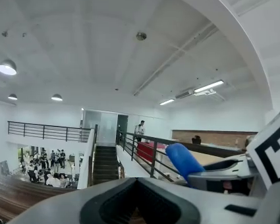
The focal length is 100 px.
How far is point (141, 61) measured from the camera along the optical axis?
3528 millimetres

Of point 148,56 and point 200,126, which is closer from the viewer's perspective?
point 148,56

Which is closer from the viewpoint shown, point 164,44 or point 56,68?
point 164,44

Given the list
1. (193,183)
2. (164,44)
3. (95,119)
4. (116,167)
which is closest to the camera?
(193,183)

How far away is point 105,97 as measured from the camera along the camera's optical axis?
591.2 centimetres

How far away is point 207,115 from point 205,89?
1794 mm

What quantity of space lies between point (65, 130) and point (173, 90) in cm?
651.1

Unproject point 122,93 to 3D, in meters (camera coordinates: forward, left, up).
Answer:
(6.292, 1.077, 1.209)

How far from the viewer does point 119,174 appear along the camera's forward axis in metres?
4.049

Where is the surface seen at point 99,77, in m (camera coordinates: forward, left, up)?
(4.862, 2.071, 1.794)

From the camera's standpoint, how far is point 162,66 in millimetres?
3338

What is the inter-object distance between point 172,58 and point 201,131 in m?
3.941

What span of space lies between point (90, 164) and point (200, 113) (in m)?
5.910

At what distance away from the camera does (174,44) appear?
258.3 cm

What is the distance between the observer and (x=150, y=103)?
6861mm

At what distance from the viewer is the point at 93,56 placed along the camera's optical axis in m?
3.335

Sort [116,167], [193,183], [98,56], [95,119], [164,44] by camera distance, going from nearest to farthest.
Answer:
[193,183]
[164,44]
[98,56]
[116,167]
[95,119]

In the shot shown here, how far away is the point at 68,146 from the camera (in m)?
4.743

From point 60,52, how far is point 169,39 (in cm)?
367.9

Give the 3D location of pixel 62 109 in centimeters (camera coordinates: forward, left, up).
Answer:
(509.9, 462.3, 27.7)

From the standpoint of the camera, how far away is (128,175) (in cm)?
275.6

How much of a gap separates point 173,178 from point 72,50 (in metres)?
5.102

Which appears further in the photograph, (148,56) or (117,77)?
(117,77)
